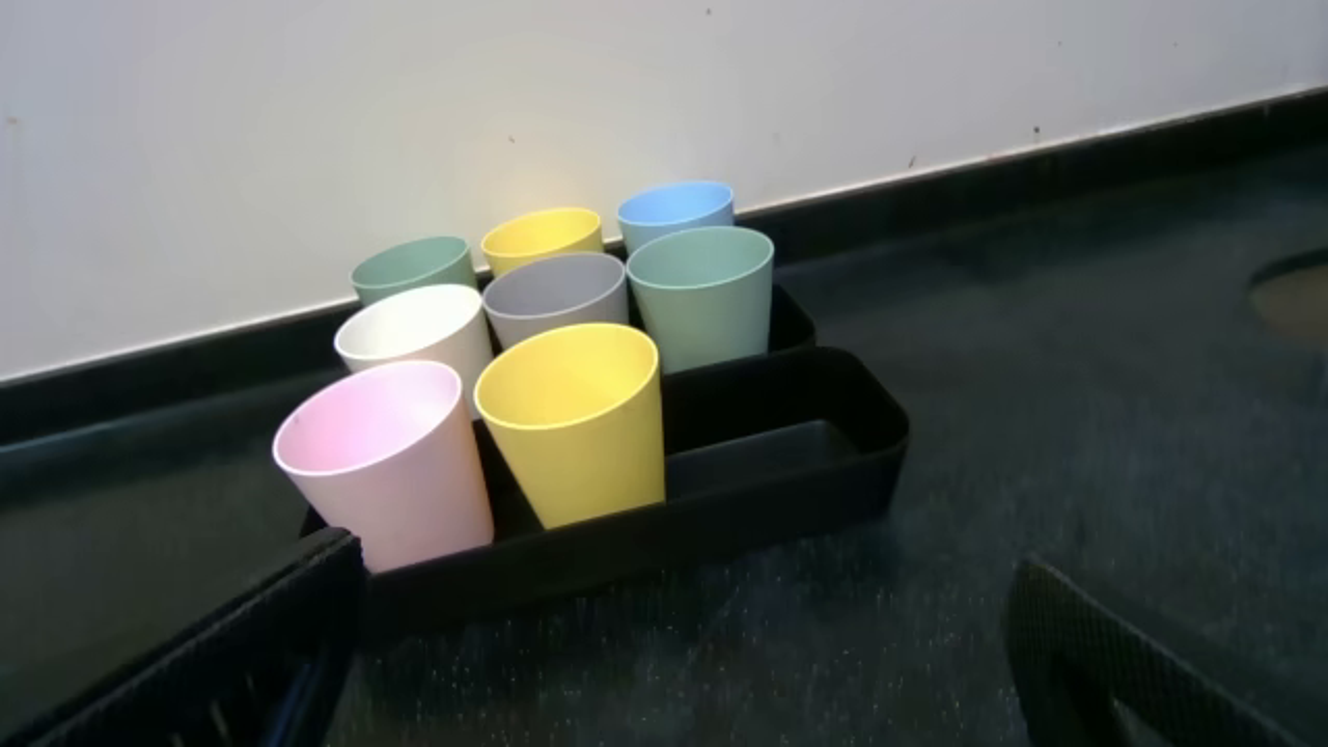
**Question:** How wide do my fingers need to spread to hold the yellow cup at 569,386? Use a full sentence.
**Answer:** The yellow cup at 569,386 is approximately 2.5 inches in width.

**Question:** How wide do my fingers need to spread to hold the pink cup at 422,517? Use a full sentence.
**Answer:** The pink cup at 422,517 is approximately 2.6 inches in width.

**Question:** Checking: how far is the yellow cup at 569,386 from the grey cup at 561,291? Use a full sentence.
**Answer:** The straight-line distance between the yellow cup at 569,386 and the grey cup at 561,291 is 3.8 inches.

